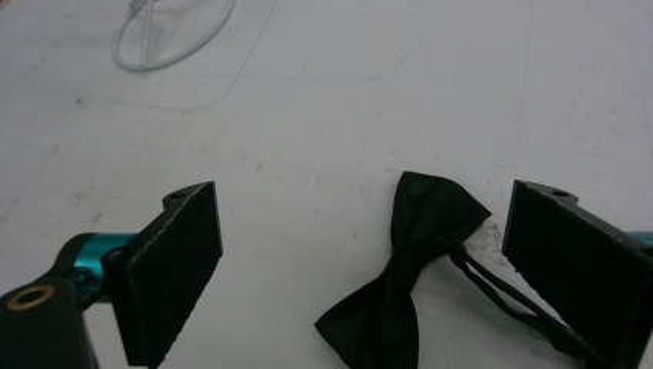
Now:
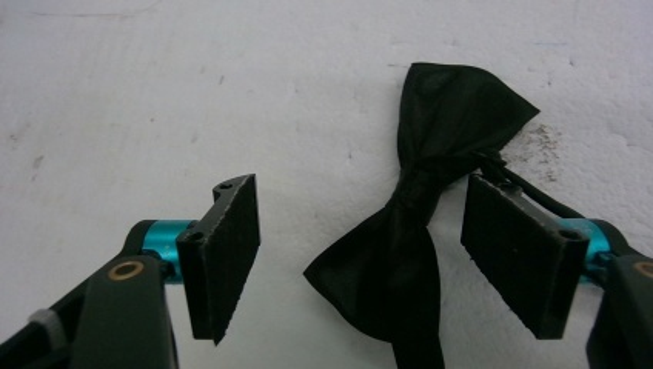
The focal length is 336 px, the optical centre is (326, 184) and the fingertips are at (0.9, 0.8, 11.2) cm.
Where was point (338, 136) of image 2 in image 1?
[346, 219]
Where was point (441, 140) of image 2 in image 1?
[422, 230]
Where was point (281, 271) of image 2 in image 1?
[295, 324]
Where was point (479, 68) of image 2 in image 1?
[451, 180]
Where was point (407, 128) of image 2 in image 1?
[398, 218]
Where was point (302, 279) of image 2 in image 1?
[313, 330]
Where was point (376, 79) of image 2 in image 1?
[377, 179]
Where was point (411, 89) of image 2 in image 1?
[401, 191]
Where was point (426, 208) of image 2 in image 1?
[410, 280]
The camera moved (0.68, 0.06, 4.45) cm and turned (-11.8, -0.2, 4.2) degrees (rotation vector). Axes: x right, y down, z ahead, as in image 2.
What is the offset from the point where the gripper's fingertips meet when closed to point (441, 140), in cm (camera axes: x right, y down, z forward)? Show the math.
In image 1: (422, 230)
Lens distortion: small
Without the rotation = (422, 230) rotated by (11.8, 0.2, -4.2) degrees = (423, 153)
Disparity in x = 423 - 441 = -18 px
Pixels from centre = 423 - 326 = 97 px
Depth = (focal length · move right - pixels from centre · move ahead) / disparity = (336 · 0.68 - 97 · 4.45) / (-18) = (228.48 - 431.65) / (-18) = -203.17 / (-18) = 11.3 cm
Right of the camera = (x - centre x) · depth / focal length = (441 - 326) · 11.3 / 336 = 3.9 cm
Down from the camera = (y - centre y) · depth / focal length = (140 - 184) · 11.3 / 336 = -1.5 cm
From the fingertips = (right, down, depth) - fingertips = (3.9, -1.5, 11.3) - (0.9, 0.8, 11.2) = (3.0, -2.3, 0.1) cm
Would closing now pinch that exact spot? no
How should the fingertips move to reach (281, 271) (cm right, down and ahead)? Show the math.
In image 1: (295, 324)
Lens distortion: small
Without the rotation = (295, 324) rotated by (11.8, 0.2, -4.2) degrees = (305, 250)
Disparity in x = 305 - 281 = 24 px
Pixels from centre = 305 - 326 = -21 px
Depth = (focal length · move right - pixels from centre · move ahead) / disparity = (336 · 0.68 - (-21) · 4.45) / 24 = (228.48 - (-93.45)) / 24 = 321.93 / 24 = 13.4 cm
Right of the camera = (x - centre x) · depth / focal length = (281 - 326) · 13.4 / 336 = -1.8 cm
Down from the camera = (y - centre y) · depth / focal length = (271 - 184) · 13.4 / 336 = 3.5 cm
From the fingertips = (right, down, depth) - fingertips = (-1.8, 3.5, 13.4) - (0.9, 0.8, 11.2) = (-2.7, 2.7, 2.2) cm
Would closing now pinch that exact spot? no
